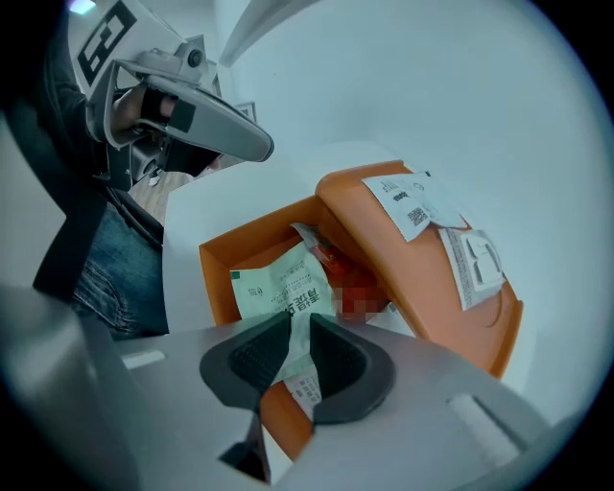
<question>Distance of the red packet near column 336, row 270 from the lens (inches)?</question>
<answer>It's roughly 5.9 inches from the lens.</answer>
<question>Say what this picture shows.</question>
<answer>A gripper's dark jaws hold a pale printed packet over an open orange box on a white surface, with another gripper device at the upper left.</answer>
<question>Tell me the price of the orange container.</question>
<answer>I can't tell the price of the orange container from this photo.</answer>
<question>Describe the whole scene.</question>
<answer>An orange box sits open on a white surface with pale and red packets in it, and its orange lid leans beside it with more white packets on top. Dark gripper jaws reach in from the bottom of the view, around a pale packet with printed characters. At the upper left, a hand holds another grey and white gripper device, and part of a person in dark blue jeans is visible at the left.</answer>
